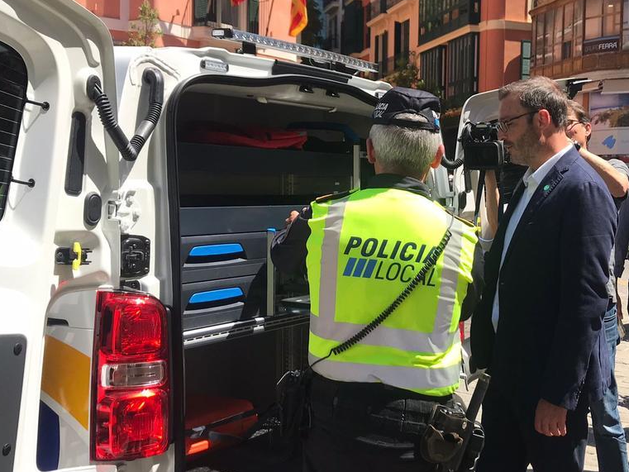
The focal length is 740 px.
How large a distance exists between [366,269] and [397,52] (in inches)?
1525

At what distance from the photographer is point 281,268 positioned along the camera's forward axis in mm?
2305

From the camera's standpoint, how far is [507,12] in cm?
3113

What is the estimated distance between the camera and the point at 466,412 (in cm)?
212

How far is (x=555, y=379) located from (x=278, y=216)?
1.45 meters

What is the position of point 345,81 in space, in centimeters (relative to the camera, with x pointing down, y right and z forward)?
(-63, 13, 300)

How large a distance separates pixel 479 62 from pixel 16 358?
32180 millimetres

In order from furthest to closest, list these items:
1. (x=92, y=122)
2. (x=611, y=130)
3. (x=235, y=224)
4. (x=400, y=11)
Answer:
(x=400, y=11)
(x=611, y=130)
(x=235, y=224)
(x=92, y=122)

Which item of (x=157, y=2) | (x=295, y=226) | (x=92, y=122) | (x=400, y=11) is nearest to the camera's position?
(x=92, y=122)

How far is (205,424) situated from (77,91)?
6.18 feet

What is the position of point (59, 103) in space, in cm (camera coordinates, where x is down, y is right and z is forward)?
(-31, -59, 177)

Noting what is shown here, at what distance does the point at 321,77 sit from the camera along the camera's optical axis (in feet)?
9.38

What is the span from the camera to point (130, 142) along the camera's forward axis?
1938 mm

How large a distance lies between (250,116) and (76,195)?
205 cm

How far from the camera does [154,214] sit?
7.00ft

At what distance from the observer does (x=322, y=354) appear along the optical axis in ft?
6.95

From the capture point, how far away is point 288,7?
70.4 feet

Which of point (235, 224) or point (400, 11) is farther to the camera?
point (400, 11)

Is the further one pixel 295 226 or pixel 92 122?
pixel 295 226

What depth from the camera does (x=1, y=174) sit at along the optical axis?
1.72 metres

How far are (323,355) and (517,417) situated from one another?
2.80ft

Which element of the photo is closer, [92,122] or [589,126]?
[92,122]

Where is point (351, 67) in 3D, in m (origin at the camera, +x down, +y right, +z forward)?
(-0.74, 0.16, 3.20)
